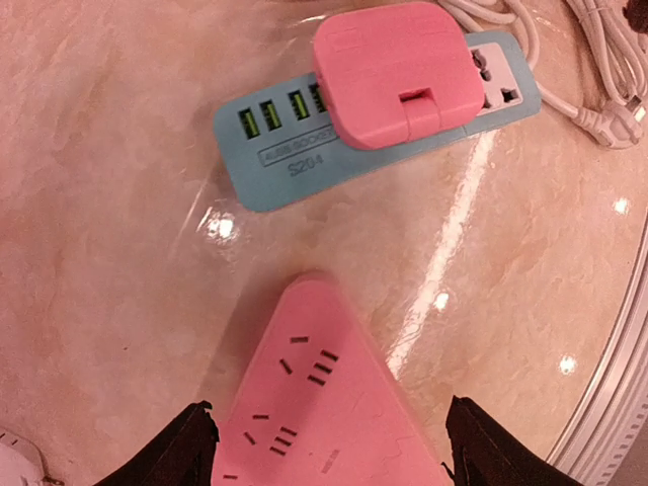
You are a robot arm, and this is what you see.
Would the pink plug block at (x=399, y=78) need to move right or left in this photo to end up aligned with the gripper? Answer: left
Which 3D move takes the teal power strip at (x=285, y=152) to the pink plug block at (x=399, y=78), stated as camera left/right, up/down and forward/back distances? Answer: right: 4.5 centimeters; up: 2.7 centimeters; back: 1.4 centimeters
